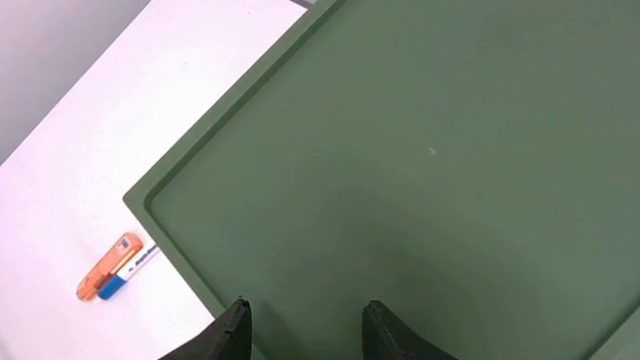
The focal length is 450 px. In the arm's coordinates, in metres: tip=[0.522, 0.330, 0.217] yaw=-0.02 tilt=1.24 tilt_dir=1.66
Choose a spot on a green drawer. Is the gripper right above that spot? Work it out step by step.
Green drawer: pixel (448, 150)
Spot straight below the gripper: (314, 315)
Error right in the image ≈ 0.051 m
Error up in the image ≈ 0.055 m
Image right, in the arm's axes = (cos(yaw), sin(yaw)) = (cos(-0.02), sin(-0.02)) = (1.000, -0.020)
Image up, in the arm's axes = (-sin(yaw), cos(yaw)) = (0.020, 1.000)
Move = error right × image right + error up × image up = 0.051 × (1.000, -0.020) + 0.055 × (0.020, 1.000) = (0.052, 0.054) m
Goal = tip + move = (0.522, 0.330) + (0.052, 0.054) = (0.574, 0.384) m
Distance to move = √(0.052² + 0.054²) = 0.075 m
Lined up (within 0.02 m)? 0.075 ≥ 0.02, so no
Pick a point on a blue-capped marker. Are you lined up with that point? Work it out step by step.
Blue-capped marker: pixel (118, 280)
Spot straight below the gripper: (314, 315)
Error right in the image ≈ -0.272 m
Error up in the image ≈ 0.100 m
Image right, in the arm's axes = (cos(yaw), sin(yaw)) = (cos(-0.02), sin(-0.02)) = (1.000, -0.020)
Image up, in the arm's axes = (-sin(yaw), cos(yaw)) = (0.020, 1.000)
Move = error right × image right + error up × image up = -0.272 × (1.000, -0.020) + 0.100 × (0.020, 1.000) = (-0.270, 0.105) m
Goal = tip + move = (0.522, 0.330) + (-0.270, 0.105) = (0.252, 0.435) m
Distance to move = √((-0.270)² + 0.105²) = 0.290 m
Lined up (within 0.02 m)? 0.290 ≥ 0.02, so no
